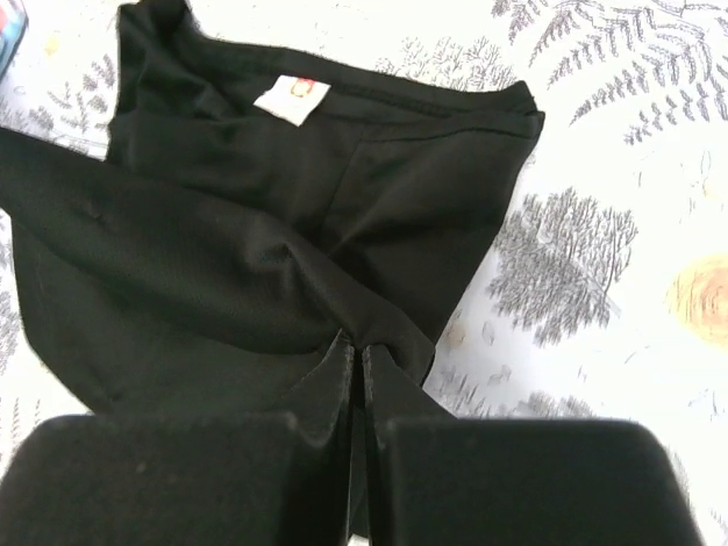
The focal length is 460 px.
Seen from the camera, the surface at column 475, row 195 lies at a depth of 7.4 inches.
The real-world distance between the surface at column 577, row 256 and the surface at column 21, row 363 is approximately 13.2 inches.
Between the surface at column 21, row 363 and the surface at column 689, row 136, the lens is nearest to the surface at column 689, row 136.
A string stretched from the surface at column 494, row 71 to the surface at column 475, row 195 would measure 2.2 inches.
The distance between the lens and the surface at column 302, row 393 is 3.6 inches.
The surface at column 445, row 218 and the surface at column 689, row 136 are 3.8 inches apart.
